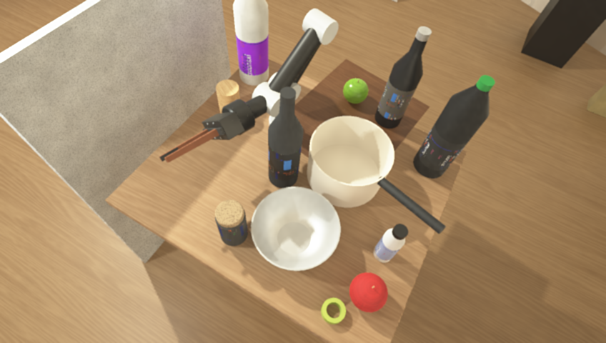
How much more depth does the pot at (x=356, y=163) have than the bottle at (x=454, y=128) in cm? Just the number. 16.6
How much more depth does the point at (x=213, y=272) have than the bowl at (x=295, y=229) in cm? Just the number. 59.4
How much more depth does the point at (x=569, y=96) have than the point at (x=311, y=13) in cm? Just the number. 133.6
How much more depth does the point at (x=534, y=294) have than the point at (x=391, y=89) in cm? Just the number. 57.4
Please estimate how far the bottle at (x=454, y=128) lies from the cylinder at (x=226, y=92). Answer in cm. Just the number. 56.5
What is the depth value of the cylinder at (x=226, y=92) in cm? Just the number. 94.1
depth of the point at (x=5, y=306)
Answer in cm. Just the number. 131.7
